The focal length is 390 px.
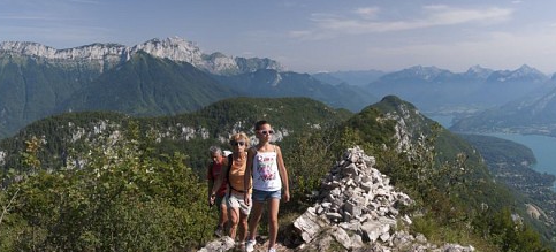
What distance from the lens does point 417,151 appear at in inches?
924

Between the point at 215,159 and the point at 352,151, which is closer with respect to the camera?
the point at 215,159

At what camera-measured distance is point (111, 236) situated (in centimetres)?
968

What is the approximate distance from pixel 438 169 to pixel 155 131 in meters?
16.4

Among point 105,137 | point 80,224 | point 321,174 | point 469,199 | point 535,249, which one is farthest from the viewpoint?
point 469,199

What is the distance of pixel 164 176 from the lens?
2000 centimetres

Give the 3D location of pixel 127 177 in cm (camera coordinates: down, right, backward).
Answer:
(165, -478, -1182)

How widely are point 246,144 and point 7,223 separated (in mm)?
14014

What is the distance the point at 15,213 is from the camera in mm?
15304

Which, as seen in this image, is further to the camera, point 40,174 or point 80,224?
point 40,174

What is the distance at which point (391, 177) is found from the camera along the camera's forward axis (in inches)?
802

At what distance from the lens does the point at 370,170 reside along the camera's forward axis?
16596 millimetres

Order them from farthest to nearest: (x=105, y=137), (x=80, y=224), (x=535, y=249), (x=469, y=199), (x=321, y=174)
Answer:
(x=469, y=199), (x=535, y=249), (x=321, y=174), (x=105, y=137), (x=80, y=224)

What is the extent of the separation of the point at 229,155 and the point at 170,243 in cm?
387

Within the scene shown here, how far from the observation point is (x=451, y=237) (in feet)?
42.8

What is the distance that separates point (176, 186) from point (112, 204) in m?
10.5

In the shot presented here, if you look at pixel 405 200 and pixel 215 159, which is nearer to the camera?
pixel 215 159

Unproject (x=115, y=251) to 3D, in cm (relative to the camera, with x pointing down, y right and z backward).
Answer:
(319, -412, -951)

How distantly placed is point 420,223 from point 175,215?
8.26m

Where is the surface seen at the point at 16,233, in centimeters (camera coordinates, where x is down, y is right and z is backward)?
(367, -885, -1215)

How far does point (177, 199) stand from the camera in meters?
19.9

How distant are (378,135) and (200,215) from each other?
55962 millimetres

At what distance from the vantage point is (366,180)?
51.1ft
